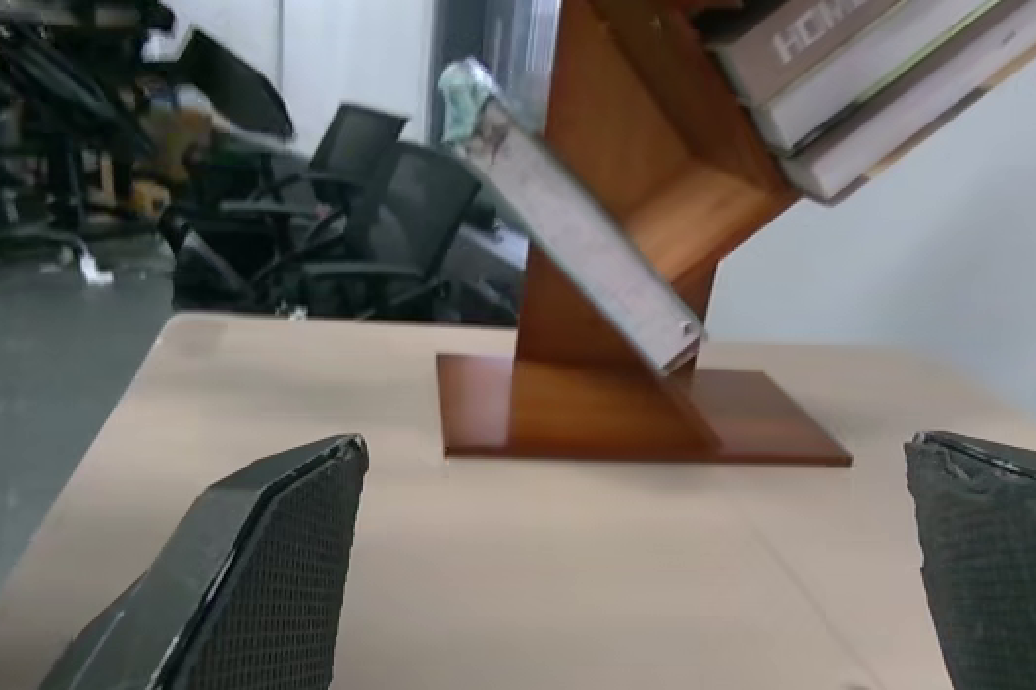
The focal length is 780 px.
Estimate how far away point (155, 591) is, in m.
0.065
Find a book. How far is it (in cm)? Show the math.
Position in the image: (577, 208)
Edges: (533, 242), (589, 196)
Apparent size = √((589 − 533)² + (242 − 196)²) = 72 px
True size ≈ 3.6 cm
Distance = focal length × true size ÷ apparent size = 780 × 3.6 ÷ 72 = 39.0 cm
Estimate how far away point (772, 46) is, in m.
0.407
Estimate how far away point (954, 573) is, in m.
0.089
